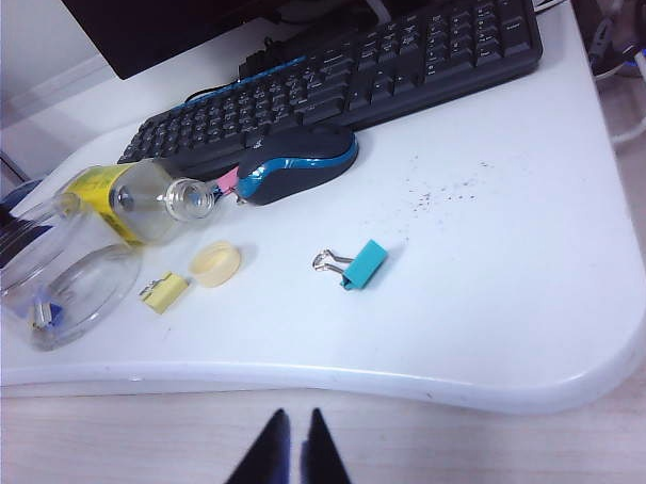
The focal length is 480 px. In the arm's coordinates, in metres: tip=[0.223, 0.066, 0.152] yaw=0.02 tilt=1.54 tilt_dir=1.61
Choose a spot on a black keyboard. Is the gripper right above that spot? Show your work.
Black keyboard: pixel (467, 44)
Spot straight below the gripper: below the image
Error right in the image ≈ 0.081 m
Error up in the image ≈ 0.316 m
Image right, in the arm's axes = (cos(yaw), sin(yaw)) = (cos(0.02), sin(0.02)) = (1.000, 0.020)
Image up, in the arm's axes = (-sin(yaw), cos(yaw)) = (-0.020, 1.000)
Move = error right * image right + error up * image up = 0.081 * (1.000, 0.020) + 0.316 * (-0.020, 1.000) = (0.075, 0.318) m
Goal = tip + move = (0.223, 0.066) + (0.075, 0.318) = (0.298, 0.384) m
Length of the move = sqrt(0.075^2 + 0.318^2) = 0.327 m
Lined up (within 0.02 m)? 0.327 >= 0.02, so no
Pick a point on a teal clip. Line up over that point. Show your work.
Teal clip: pixel (356, 275)
Spot straight below the gripper: below the image
Error right in the image ≈ -0.020 m
Error up in the image ≈ 0.129 m
Image right, in the arm's axes = (cos(yaw), sin(yaw)) = (cos(0.02), sin(0.02)) = (1.000, 0.020)
Image up, in the arm's axes = (-sin(yaw), cos(yaw)) = (-0.020, 1.000)
Move = error right * image right + error up * image up = -0.020 * (1.000, 0.020) + 0.129 * (-0.020, 1.000) = (-0.023, 0.129) m
Goal = tip + move = (0.223, 0.066) + (-0.023, 0.129) = (0.200, 0.195) m
Length of the move = sqrt((-0.023)^2 + 0.129^2) = 0.131 m
Lined up before moving (within 0.02 m)? 0.131 >= 0.02, so no
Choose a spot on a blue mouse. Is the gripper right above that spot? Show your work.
Blue mouse: pixel (296, 159)
Spot straight below the gripper: below the image
Error right in the image ≈ -0.056 m
Error up in the image ≈ 0.249 m
Image right, in the arm's axes = (cos(yaw), sin(yaw)) = (cos(0.02), sin(0.02)) = (1.000, 0.020)
Image up, in the arm's axes = (-sin(yaw), cos(yaw)) = (-0.020, 1.000)
Move = error right * image right + error up * image up = -0.056 * (1.000, 0.020) + 0.249 * (-0.020, 1.000) = (-0.061, 0.248) m
Goal = tip + move = (0.223, 0.066) + (-0.061, 0.248) = (0.162, 0.314) m
Length of the move = sqrt((-0.061)^2 + 0.248^2) = 0.255 m
Lined up (within 0.02 m)? 0.255 >= 0.02, so no
